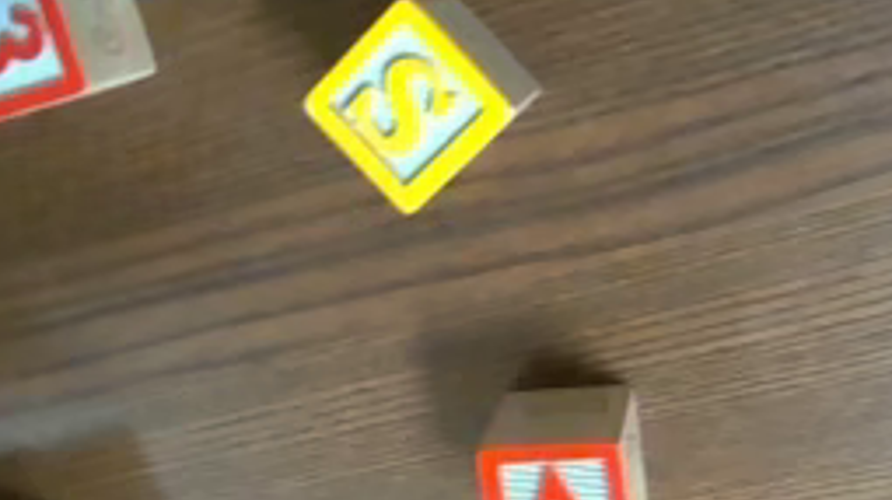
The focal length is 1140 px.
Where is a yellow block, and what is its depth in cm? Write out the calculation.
Location: (428, 89)
Opposite edges: (354, 161), (485, 30)
Apparent size = sqrt((485 - 354)^2 + (161 - 30)^2) = 185 px
Physical size ≈ 3.7 cm
Distance from the camera = focal length * physical size / apparent size = 1140 * 3.7 / 185 = 22.8 cm
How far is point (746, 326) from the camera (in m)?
0.25
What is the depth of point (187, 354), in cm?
28.1
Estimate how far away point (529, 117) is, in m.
0.24
